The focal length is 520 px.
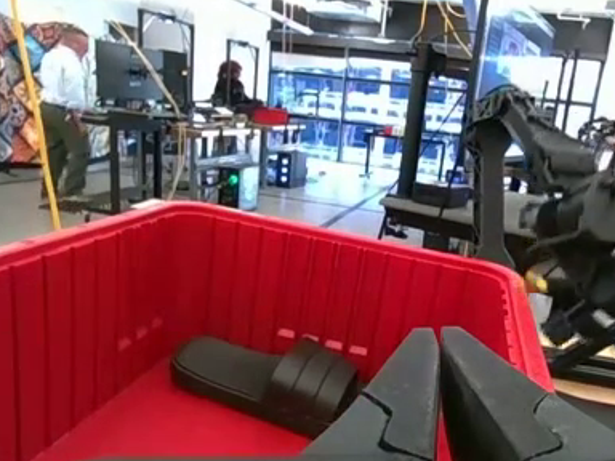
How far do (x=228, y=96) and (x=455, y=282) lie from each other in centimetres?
582.3

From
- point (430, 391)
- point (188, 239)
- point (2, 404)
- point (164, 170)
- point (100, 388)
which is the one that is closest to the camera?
point (430, 391)

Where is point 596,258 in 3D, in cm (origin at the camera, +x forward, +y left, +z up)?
(53.6, -32.2, -3.1)

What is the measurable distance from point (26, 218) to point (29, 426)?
488.7cm

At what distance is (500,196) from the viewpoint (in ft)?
2.524

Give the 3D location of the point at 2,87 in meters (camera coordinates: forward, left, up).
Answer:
(6.379, 3.335, 1.579)

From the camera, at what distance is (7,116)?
6.474m

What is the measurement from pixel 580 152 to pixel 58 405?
0.595 m

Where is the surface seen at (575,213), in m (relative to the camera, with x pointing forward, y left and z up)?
(0.519, -0.286, 0.019)

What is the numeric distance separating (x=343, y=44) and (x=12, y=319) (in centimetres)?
623.8

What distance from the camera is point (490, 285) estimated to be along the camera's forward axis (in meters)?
0.569

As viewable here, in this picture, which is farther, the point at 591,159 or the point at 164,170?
the point at 164,170

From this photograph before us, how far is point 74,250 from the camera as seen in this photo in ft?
1.569

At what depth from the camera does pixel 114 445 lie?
483mm

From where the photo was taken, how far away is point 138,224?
0.566 metres

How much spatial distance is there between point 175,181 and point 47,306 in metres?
4.815

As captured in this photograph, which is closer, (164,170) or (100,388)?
(100,388)

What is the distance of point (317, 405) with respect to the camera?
20.71 inches

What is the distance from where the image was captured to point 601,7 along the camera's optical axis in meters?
5.298

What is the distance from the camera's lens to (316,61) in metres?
6.305

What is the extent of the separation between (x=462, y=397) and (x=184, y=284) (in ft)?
2.006

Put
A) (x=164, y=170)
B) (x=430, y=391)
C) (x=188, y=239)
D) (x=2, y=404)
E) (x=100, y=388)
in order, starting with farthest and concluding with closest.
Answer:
(x=164, y=170)
(x=188, y=239)
(x=100, y=388)
(x=2, y=404)
(x=430, y=391)

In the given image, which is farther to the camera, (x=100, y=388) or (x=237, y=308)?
(x=237, y=308)
